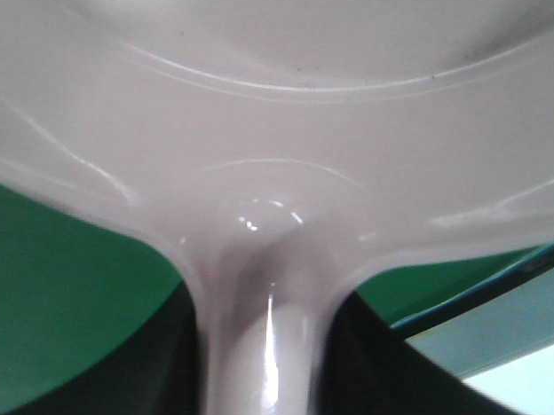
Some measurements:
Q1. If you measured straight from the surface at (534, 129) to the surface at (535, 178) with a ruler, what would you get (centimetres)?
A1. My estimate is 1.4 cm.

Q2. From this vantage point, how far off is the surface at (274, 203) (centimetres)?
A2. The camera is 11.5 cm from the surface at (274, 203).

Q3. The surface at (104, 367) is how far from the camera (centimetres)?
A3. 7.1 cm, roughly.

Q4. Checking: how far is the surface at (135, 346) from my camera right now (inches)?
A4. It's about 3.0 in away.

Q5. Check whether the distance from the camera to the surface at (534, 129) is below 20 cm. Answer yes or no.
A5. Yes.

